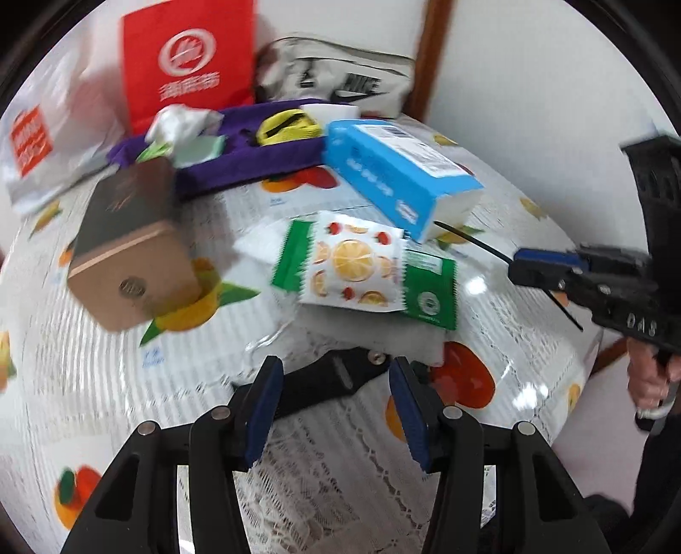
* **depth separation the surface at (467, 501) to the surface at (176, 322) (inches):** 4.1
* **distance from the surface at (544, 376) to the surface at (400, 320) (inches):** 5.6
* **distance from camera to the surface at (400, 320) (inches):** 6.2
